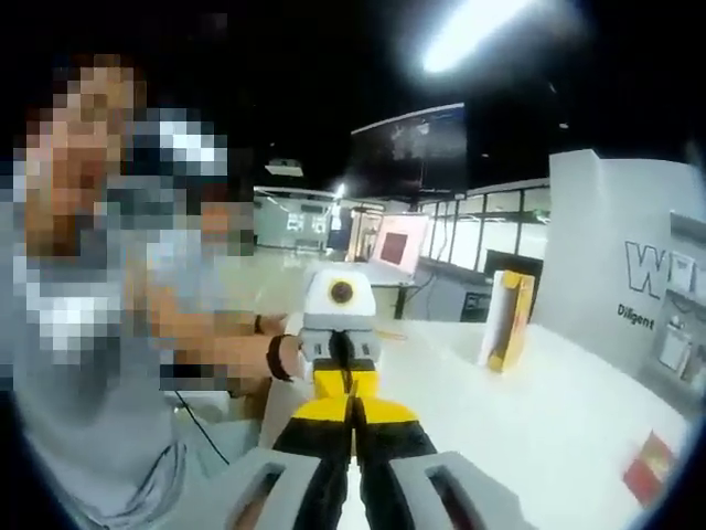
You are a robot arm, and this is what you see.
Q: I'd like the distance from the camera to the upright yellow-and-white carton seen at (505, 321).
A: 47.7 cm, roughly.
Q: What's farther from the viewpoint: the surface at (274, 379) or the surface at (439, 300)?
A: The surface at (439, 300), by depth.
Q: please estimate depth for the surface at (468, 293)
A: Roughly 212.1 cm from the viewpoint.
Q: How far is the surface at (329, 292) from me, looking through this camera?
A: 23.7 cm.
